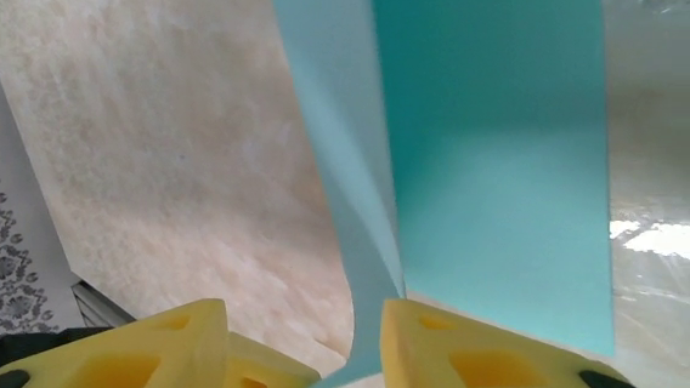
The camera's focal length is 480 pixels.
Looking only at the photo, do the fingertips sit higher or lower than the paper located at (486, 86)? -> Lower
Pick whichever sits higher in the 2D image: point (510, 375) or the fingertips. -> The fingertips
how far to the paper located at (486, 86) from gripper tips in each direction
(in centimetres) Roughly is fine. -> Right: 5 centimeters, then up: 3 centimeters, then forward: 5 centimeters
